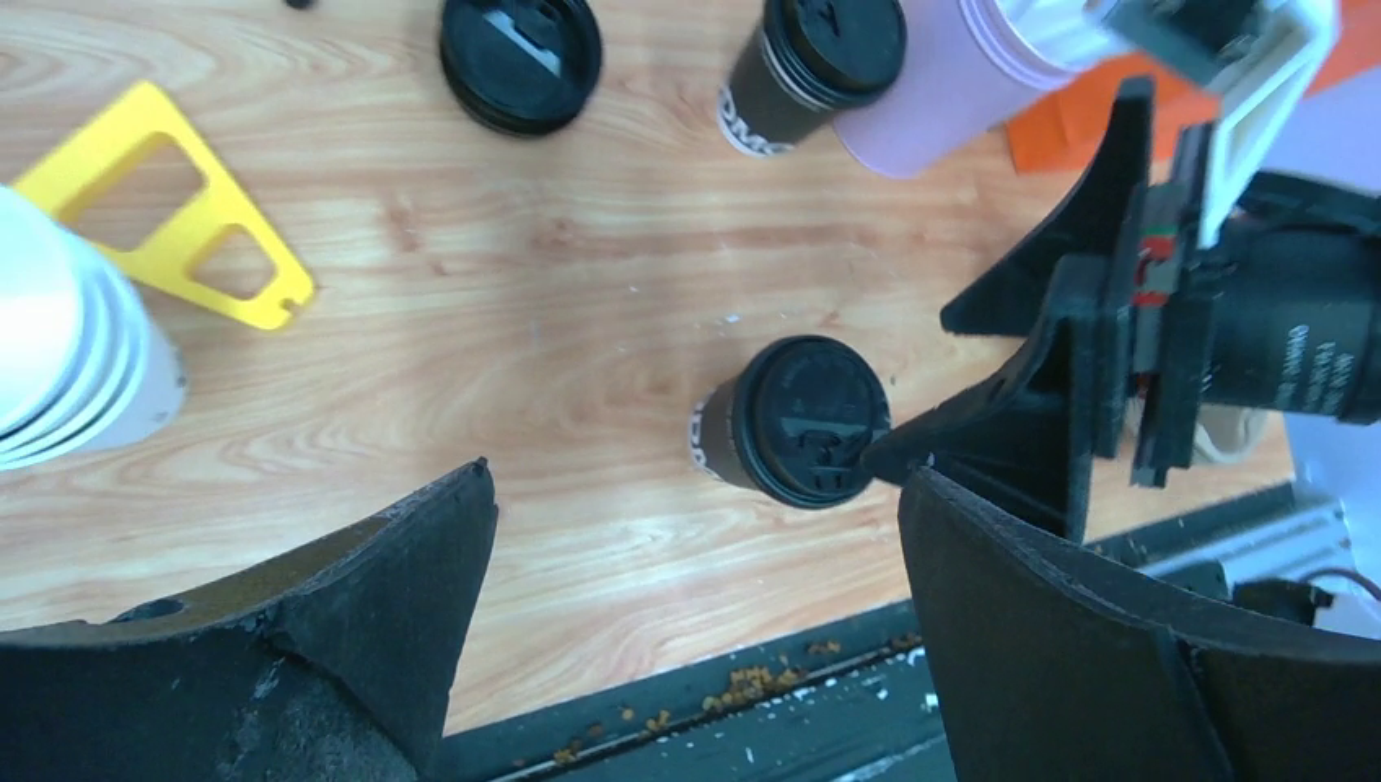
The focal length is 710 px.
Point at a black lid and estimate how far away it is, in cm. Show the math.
Pixel: (520, 44)
Edges: (443, 67), (600, 67)
Apparent size = 600 − 443 = 157 px
Real size ≈ 8.9 cm
Depth = focal length × real size ÷ apparent size = 710 × 8.9 ÷ 157 = 40.2 cm
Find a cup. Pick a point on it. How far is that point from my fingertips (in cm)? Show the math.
Where the fingertips would meet: at (696, 480), depth ≈ 14.9 cm
Cup: at (789, 422), depth ≈ 34.7 cm
Ahead = object depth − fingertip depth = 34.7 − 14.9 = 19.8 cm
Right of the fingertips ≈ 4.4 cm
Down from the fingertips ≈ -0.5 cm
Total distance = √(ahead² + right² + down²) = √(19.8² + 4.4² + (-0.5)²) = 20.3 cm
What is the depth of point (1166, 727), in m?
0.065
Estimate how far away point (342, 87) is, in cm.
39.6
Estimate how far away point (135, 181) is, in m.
0.353
